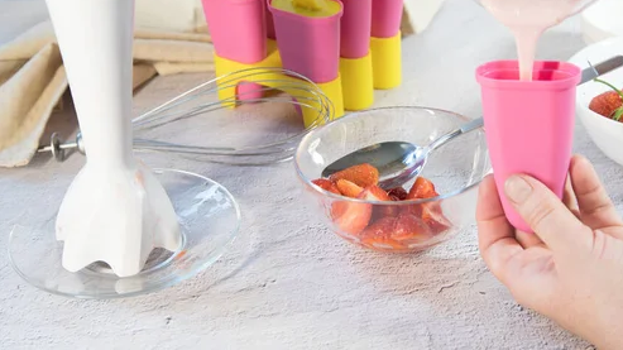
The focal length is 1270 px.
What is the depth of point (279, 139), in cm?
82.9
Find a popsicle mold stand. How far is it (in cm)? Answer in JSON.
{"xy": [310, 15], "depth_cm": 80.4}
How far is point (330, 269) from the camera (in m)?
0.69
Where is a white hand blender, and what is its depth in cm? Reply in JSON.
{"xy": [101, 89], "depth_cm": 63.5}
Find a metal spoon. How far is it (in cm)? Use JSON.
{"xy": [416, 157], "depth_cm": 72.7}
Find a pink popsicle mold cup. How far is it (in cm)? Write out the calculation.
Pixel: (528, 124)
Opposite edges: (530, 231), (533, 65)
Apparent size = sqrt((533 - 530)**2 + (231 - 65)**2) = 166 px
True size ~ 8.1 cm
Depth = focal length * true size / apparent size = 1270 * 8.1 / 166 = 62.0 cm
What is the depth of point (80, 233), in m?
0.67
